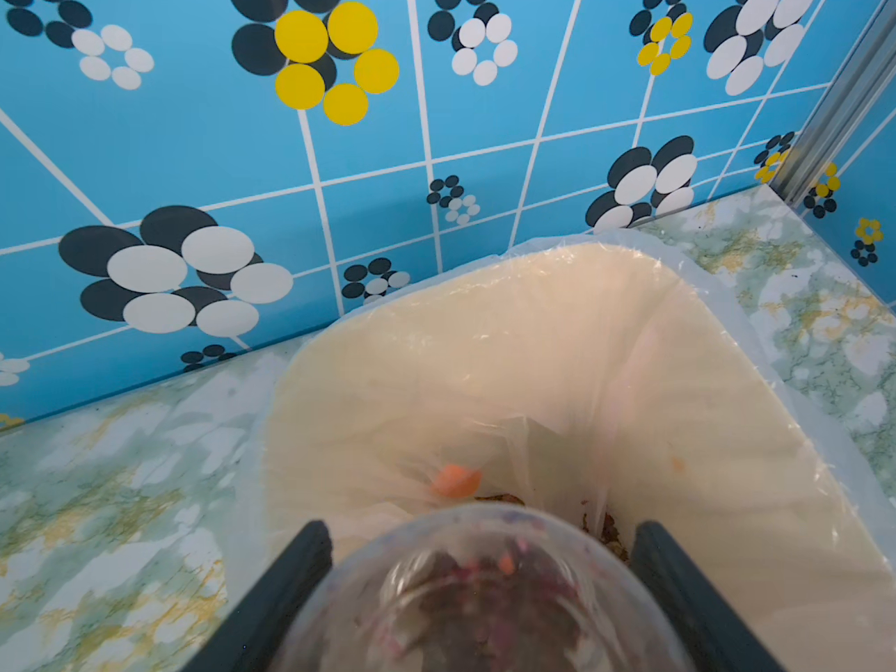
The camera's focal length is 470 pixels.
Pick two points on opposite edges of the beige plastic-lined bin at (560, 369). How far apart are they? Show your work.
Actual span ≈ 23.6 cm
Opposite edges: (305, 346), (893, 524)
Span in the image = √((893 - 305)² + (524 - 346)²) = 614 px
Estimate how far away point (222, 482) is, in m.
0.42
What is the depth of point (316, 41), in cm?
31.7
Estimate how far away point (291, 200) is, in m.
0.41
